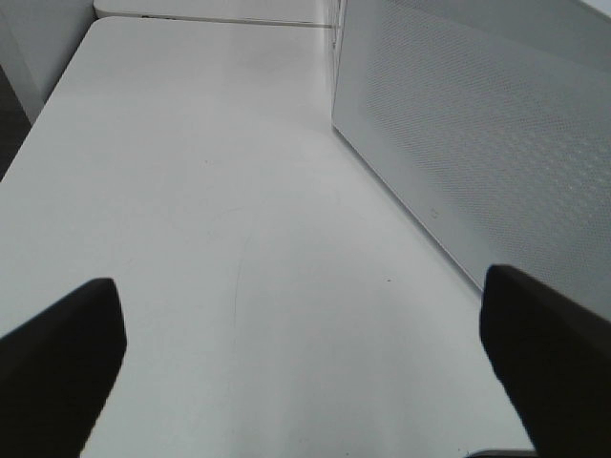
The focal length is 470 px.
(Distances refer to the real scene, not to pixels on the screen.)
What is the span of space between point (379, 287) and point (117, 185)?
0.918 feet

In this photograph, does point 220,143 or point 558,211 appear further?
point 220,143

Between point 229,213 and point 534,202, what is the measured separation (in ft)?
0.886

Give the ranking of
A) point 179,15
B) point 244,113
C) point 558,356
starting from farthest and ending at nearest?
point 179,15 > point 244,113 > point 558,356

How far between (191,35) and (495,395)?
0.582m

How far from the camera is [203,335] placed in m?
0.380

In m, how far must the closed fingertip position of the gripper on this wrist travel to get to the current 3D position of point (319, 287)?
0.297

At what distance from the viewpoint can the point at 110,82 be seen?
0.591 metres

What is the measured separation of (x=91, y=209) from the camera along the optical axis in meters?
0.459

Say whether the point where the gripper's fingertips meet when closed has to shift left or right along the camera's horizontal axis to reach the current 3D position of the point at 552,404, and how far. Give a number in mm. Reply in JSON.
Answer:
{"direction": "right", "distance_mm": 50}

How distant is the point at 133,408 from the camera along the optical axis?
342mm

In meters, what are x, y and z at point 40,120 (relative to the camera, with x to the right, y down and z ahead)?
(-0.299, -0.099, 0.540)

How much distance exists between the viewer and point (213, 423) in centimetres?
33.8

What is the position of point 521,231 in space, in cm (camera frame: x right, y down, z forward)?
(15.8, 1.7, 34.3)

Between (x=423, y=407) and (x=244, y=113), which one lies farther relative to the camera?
(x=244, y=113)

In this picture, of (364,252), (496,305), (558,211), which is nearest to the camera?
(496,305)

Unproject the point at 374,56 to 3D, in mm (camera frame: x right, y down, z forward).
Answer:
(64, -136, 426)

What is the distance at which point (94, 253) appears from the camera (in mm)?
427

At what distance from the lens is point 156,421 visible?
0.338 metres

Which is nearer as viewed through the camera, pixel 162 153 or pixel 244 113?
pixel 162 153

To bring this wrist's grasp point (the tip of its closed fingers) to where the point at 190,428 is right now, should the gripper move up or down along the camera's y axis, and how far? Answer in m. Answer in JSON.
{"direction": "down", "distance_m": 0.124}

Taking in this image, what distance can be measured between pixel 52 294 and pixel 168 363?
121 millimetres

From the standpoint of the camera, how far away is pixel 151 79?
60.0 cm

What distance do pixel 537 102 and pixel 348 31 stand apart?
0.692 feet

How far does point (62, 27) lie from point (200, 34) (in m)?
0.176

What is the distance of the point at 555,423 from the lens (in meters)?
0.095

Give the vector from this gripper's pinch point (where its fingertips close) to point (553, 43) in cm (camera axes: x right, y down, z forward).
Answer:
(14.2, -12.6, 15.0)
